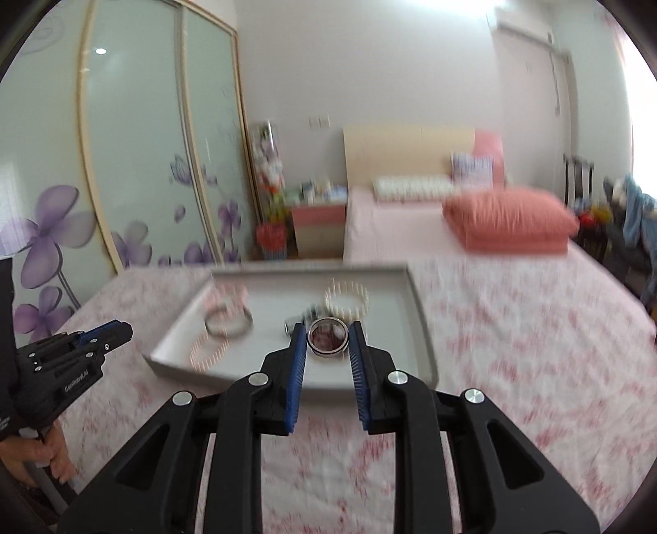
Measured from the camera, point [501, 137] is 5.7 ft away.
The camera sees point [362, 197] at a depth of 6.4 ft.
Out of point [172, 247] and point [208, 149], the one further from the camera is point [208, 149].
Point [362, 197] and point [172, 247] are 4.7 ft apart.
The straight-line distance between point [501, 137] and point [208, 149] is 8.3 ft.
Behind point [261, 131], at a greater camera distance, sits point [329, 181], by 1.0 ft.
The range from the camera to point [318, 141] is 6.7 ft.
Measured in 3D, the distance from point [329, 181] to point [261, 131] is 2.5 ft.
